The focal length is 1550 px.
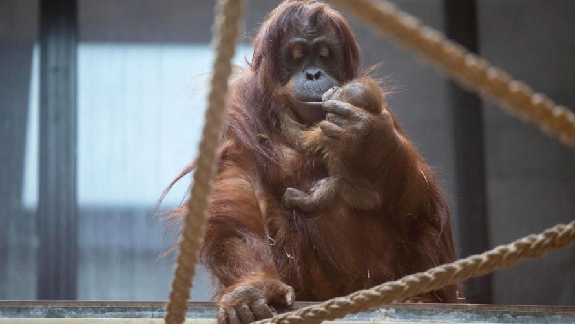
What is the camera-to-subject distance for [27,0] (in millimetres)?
10361

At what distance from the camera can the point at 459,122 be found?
10.7m

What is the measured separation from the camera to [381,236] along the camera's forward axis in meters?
5.05

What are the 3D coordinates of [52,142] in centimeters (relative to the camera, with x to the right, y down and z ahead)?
(-154, -13, 1016)

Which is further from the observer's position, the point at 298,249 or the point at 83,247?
the point at 83,247

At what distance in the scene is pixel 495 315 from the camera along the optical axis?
3.94 meters

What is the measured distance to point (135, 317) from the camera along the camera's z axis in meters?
3.82

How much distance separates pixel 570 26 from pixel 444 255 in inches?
238

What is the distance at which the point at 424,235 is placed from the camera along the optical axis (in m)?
5.25

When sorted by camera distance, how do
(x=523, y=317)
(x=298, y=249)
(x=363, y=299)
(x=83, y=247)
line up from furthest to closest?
(x=83, y=247) > (x=298, y=249) > (x=523, y=317) > (x=363, y=299)

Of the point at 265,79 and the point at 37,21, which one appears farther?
the point at 37,21

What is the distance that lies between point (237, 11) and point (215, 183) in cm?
242

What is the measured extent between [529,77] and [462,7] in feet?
2.21

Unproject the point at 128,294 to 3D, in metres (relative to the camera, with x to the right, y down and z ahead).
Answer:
(-1.02, 0.85, 9.99)

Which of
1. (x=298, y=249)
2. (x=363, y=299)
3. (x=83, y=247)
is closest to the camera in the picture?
(x=363, y=299)

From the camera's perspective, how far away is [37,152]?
10.2 metres

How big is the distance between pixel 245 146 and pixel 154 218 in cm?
504

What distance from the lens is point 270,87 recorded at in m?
5.30

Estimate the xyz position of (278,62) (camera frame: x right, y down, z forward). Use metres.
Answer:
(-0.03, -0.34, 5.35)

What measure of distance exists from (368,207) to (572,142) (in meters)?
2.63

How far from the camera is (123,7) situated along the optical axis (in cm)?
1043

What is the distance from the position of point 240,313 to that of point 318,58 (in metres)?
1.73

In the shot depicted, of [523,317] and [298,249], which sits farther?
[298,249]
